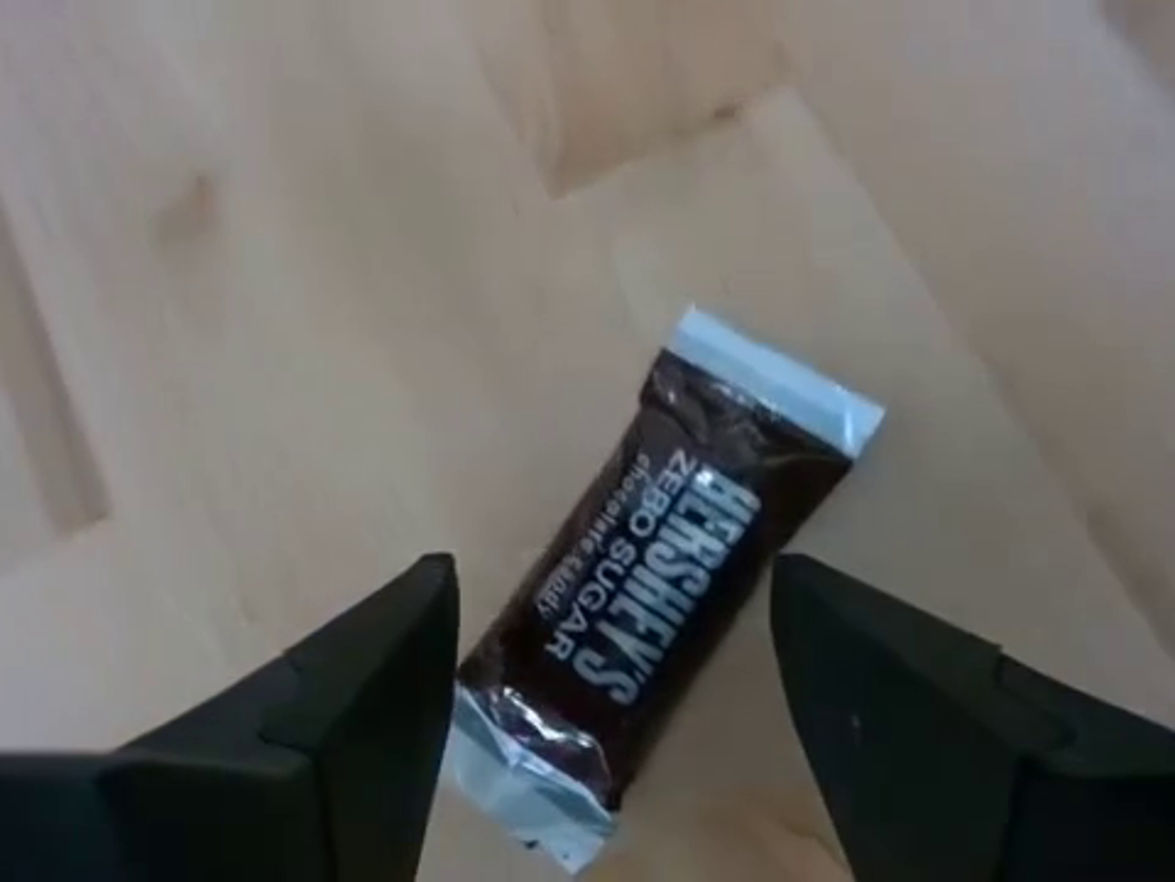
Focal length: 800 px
How far back from the lens is the dark brown-and-silver sweet? Give it in inches. Roughly 4.3 in
Determine whether the dark brown-and-silver sweet is narrower than 0.58 in. (Y/N) N
How long is the dark brown-and-silver sweet physically? Give it in inches. Roughly 3.0 in
